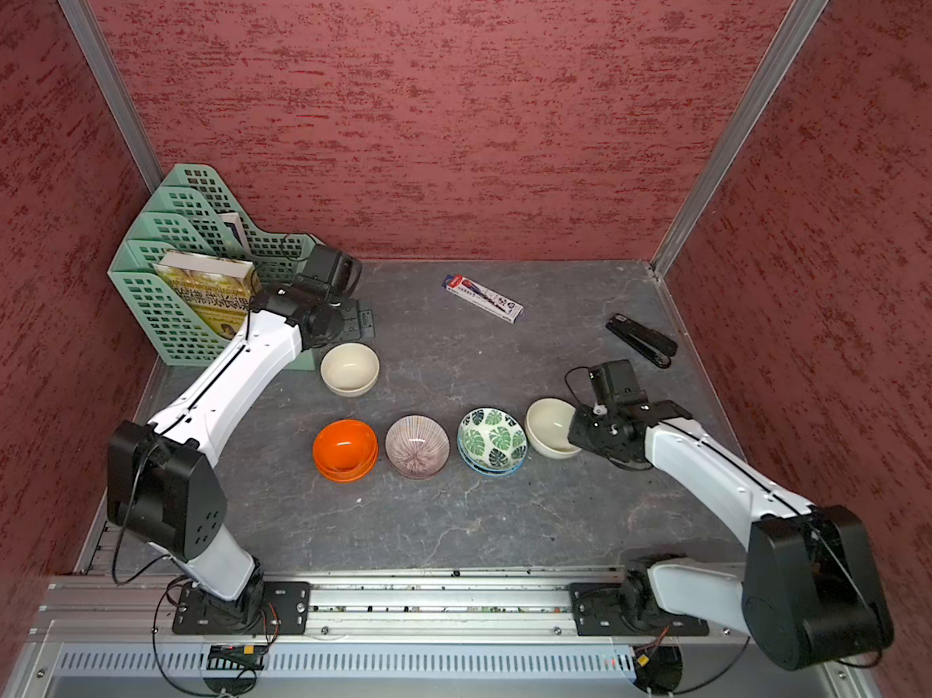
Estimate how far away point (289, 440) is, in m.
0.932
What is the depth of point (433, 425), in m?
0.885
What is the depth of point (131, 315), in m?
0.916
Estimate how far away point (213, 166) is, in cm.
104.3
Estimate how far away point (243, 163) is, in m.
1.051
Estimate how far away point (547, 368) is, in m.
1.040
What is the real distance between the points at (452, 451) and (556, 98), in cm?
69.1
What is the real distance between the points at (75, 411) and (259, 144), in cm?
60.5
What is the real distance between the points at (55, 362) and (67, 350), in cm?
3.1
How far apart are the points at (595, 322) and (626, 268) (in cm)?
21.0
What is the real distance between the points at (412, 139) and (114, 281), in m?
0.620
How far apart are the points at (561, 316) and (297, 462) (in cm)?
66.5
